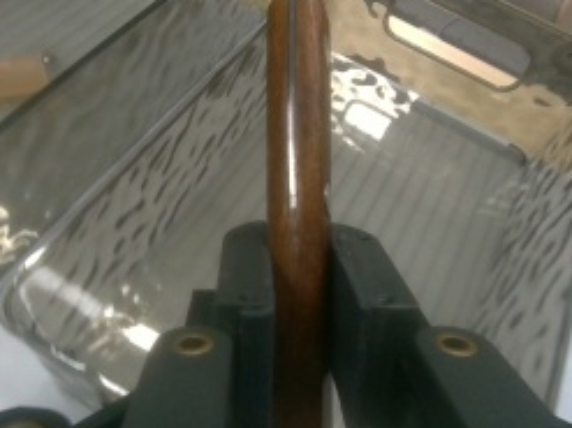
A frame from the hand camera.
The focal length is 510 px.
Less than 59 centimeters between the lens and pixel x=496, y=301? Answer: yes
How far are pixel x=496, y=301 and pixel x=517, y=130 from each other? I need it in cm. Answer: 12.7 centimeters
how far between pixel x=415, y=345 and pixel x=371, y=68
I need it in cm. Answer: 28.8 centimeters
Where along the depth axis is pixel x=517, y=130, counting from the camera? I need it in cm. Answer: 31.7 centimeters
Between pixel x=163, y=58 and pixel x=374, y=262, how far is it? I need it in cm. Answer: 19.2 centimeters
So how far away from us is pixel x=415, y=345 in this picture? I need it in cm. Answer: 7.0 centimeters
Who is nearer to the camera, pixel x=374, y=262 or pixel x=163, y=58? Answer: pixel x=374, y=262
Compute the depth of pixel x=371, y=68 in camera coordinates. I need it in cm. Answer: 33.2 centimeters
